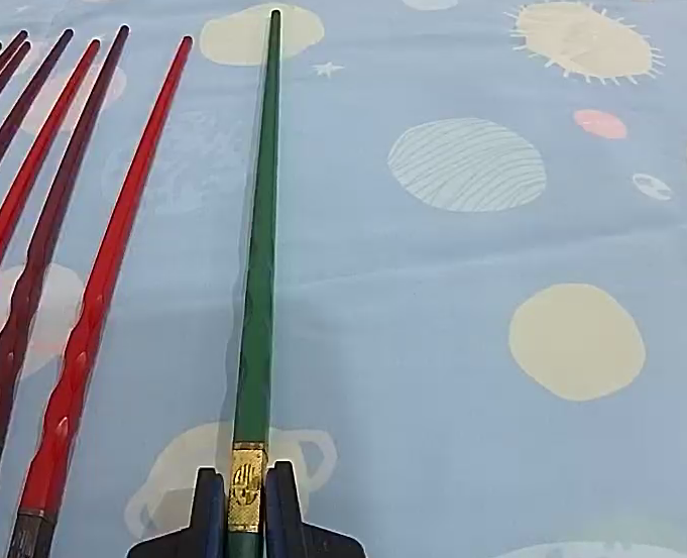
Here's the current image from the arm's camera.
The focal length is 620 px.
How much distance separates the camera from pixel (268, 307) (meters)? 0.155 meters
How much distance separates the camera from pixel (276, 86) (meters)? 0.218 meters
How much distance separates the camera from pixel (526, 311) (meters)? 0.153 meters
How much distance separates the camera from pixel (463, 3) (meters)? 0.264 meters
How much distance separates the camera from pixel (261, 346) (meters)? 0.147 meters
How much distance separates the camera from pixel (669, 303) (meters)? 0.153 meters
